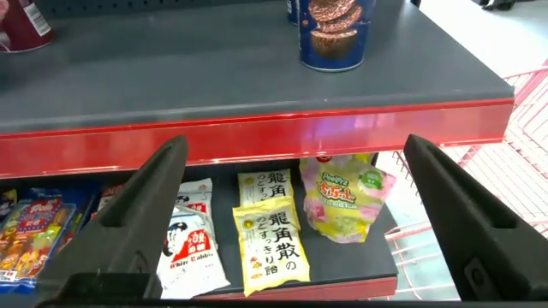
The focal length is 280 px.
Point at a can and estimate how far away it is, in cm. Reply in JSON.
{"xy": [334, 20], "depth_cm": 17.1}
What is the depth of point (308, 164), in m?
0.355
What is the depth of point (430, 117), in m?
0.183
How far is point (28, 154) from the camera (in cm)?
22.5
